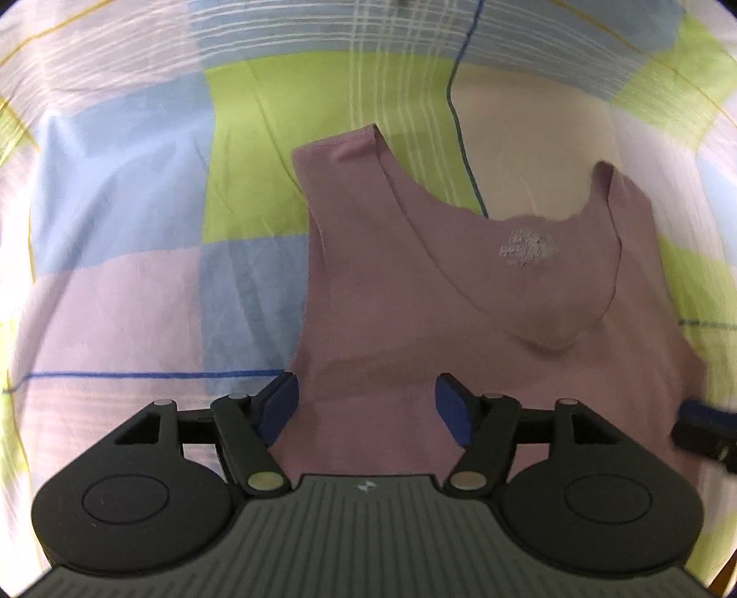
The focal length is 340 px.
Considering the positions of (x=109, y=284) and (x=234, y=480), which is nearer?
(x=234, y=480)

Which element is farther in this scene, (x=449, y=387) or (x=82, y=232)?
(x=82, y=232)

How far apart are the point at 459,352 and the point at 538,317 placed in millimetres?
53

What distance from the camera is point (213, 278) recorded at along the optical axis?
16.5 centimetres

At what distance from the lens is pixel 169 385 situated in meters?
0.149

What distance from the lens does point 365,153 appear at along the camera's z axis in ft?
0.612

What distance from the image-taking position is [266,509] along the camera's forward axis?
2.05 inches

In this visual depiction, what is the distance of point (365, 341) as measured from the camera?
163 millimetres

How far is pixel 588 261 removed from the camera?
7.45 inches

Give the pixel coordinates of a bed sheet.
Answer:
(137, 183)

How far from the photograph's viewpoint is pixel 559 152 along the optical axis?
203 mm

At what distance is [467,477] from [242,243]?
0.155 m

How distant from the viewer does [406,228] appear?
0.180m

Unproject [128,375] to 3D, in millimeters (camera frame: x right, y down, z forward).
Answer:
(-128, 39, 146)

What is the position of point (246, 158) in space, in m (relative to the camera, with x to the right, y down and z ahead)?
(-0.072, -0.084, 0.179)

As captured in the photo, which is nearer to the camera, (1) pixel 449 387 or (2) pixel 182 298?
(1) pixel 449 387

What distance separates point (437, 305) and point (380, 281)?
3.1cm

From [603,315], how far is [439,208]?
12.4 centimetres
